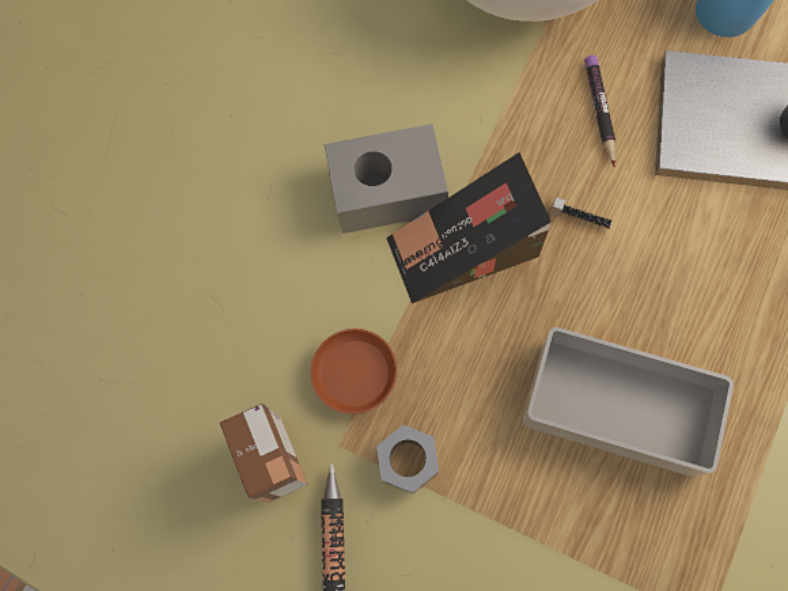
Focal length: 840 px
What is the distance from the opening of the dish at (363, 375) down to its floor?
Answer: Roughly 0.9 centimeters.
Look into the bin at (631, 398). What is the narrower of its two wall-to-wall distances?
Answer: Roughly 6.0 centimeters.
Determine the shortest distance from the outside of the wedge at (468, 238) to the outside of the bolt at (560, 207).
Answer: Roughly 2.0 centimeters.
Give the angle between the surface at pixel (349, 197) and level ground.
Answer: Roughly 0 degrees.
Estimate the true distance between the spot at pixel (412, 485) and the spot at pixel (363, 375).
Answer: Roughly 8.6 centimeters.
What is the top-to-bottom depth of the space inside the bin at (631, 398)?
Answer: Roughly 3.2 centimeters.
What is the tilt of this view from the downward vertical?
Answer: Roughly 17 degrees.
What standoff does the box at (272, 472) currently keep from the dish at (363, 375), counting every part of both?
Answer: Roughly 3.0 centimeters.
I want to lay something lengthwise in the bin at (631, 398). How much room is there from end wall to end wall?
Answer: Roughly 11.9 centimeters.
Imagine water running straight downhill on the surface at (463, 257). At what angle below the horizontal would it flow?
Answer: Roughly 35 degrees.
